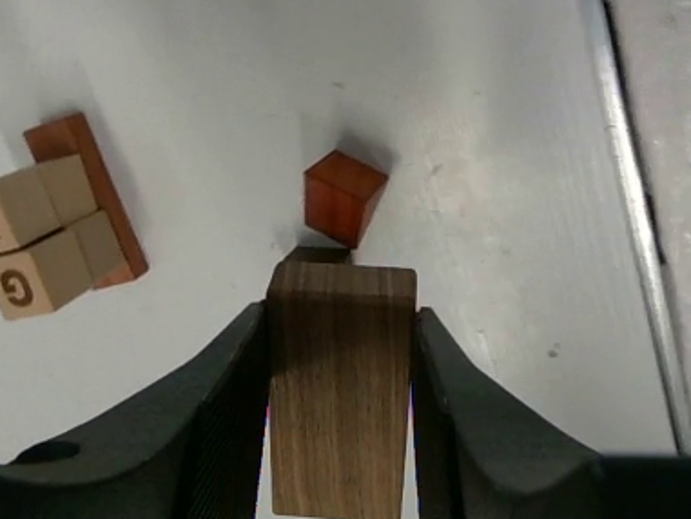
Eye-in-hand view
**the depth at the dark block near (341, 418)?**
approx. 151 mm

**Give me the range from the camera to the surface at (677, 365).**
approx. 321 mm

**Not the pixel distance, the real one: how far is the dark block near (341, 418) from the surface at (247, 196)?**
approx. 217 mm

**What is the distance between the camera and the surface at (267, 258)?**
approx. 362 mm

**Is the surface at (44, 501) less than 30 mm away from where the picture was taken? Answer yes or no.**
no

